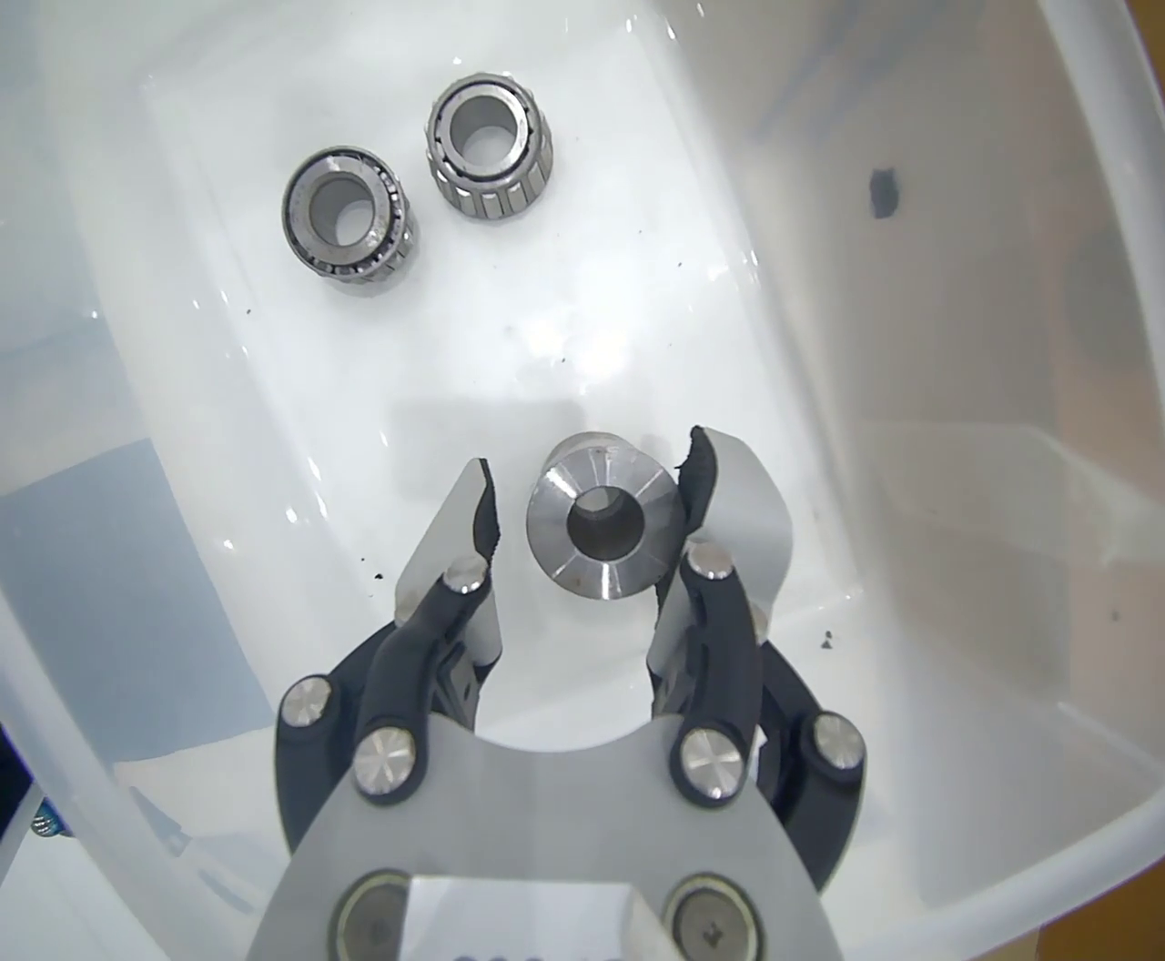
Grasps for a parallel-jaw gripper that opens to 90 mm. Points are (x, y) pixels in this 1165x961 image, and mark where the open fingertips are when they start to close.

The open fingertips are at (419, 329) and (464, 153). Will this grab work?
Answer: No

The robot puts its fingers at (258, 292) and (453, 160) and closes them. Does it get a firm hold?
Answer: No

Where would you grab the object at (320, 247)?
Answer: [[358, 144], [361, 306]]

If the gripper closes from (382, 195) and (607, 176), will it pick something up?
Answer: No

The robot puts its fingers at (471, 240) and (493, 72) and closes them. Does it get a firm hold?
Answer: Yes

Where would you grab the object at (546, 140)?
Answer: [[366, 121], [627, 169]]

